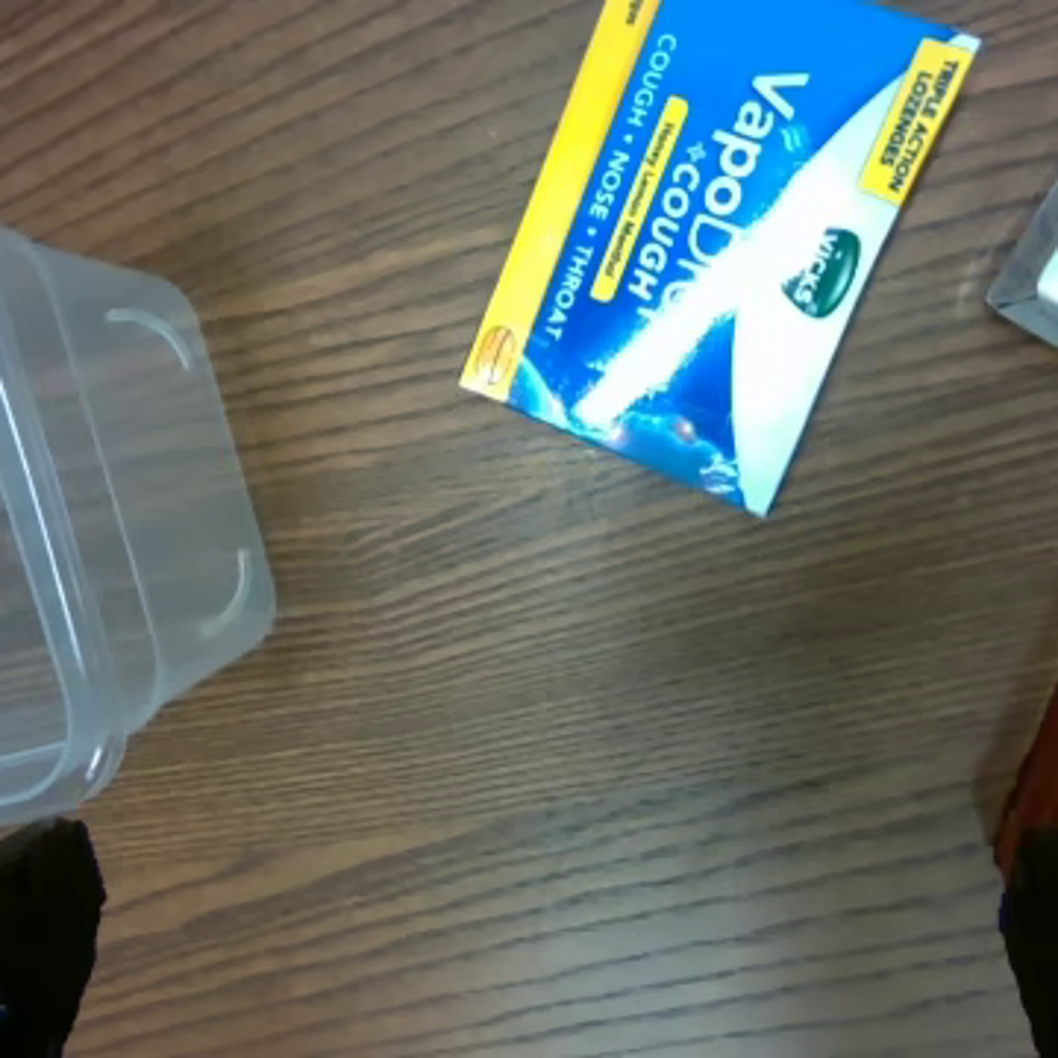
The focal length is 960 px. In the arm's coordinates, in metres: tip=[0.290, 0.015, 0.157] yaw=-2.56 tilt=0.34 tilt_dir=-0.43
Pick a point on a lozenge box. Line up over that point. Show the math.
Lozenge box: pixel (759, 113)
Where the gripper would land: (656, 569)
Gap right in the picture ≈ 0.022 m
Gap up in the picture ≈ 0.109 m
Picture right, in the arm's axes = (cos(yaw), sin(yaw)) = (cos(-2.56), sin(-2.56)) = (-0.836, -0.549)
Picture up, in the arm's axes = (-sin(yaw), cos(yaw)) = (0.549, -0.836)
Move = gap right · picture right + gap up · picture up = 0.022 · (-0.836, -0.549) + 0.109 · (0.549, -0.836) = (0.041, -0.103) m
Target = tip + move = (0.290, 0.015) + (0.041, -0.103) = (0.331, -0.088) m
Length of the move = √(0.041² + (-0.103)²) = 0.111 m
Lined up already (within 0.02 m)? 0.111 ≥ 0.02, so no
